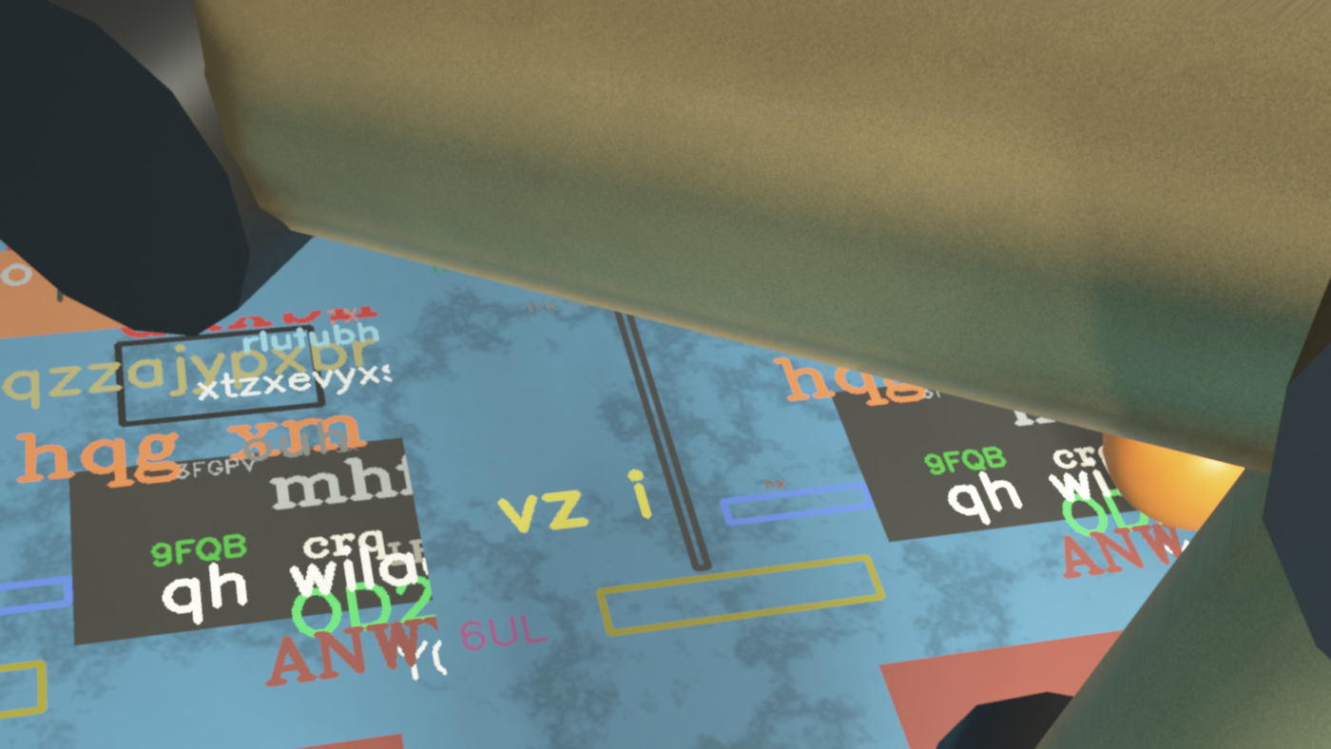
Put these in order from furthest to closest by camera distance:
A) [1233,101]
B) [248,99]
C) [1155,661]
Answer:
[248,99], [1155,661], [1233,101]

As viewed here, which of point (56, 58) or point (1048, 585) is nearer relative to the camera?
point (56, 58)

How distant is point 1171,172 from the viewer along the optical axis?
10.07 inches

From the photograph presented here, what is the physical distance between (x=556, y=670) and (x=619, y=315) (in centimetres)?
17.9

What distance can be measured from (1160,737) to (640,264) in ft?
0.401

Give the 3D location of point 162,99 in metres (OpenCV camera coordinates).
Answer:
(-0.112, -0.061, 0.410)

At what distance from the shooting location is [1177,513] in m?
0.695

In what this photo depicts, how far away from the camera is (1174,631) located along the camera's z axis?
307 millimetres

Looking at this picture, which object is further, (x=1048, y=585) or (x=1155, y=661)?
(x=1048, y=585)

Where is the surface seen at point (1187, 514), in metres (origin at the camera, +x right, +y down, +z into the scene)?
(0.196, 0.053, 0.694)

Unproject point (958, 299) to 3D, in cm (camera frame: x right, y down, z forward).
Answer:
(4.5, -1.1, 28.4)

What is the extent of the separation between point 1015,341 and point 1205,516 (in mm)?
440

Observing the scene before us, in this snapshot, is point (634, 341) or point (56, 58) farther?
point (634, 341)

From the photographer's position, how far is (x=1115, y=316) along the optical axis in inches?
10.44

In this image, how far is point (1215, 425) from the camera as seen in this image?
26.7cm

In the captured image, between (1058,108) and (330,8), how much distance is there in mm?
178

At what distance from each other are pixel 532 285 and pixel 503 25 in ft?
0.189

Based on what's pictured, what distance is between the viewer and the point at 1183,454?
2.238ft

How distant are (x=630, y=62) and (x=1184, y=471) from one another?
41.8 cm

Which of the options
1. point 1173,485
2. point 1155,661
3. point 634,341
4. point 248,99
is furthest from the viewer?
point 634,341

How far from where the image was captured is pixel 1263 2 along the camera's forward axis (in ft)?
0.859

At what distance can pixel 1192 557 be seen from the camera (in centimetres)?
31.1

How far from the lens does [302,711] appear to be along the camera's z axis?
0.625 meters
